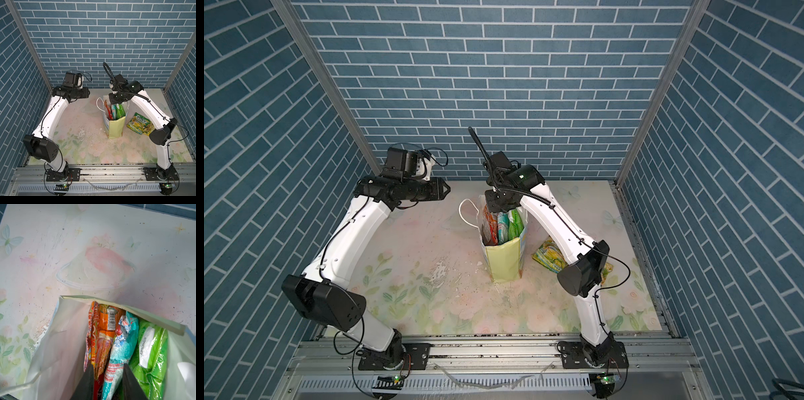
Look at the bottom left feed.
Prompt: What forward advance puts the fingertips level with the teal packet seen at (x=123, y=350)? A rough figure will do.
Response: Around 5 centimetres.

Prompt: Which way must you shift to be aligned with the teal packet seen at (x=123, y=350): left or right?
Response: Right.

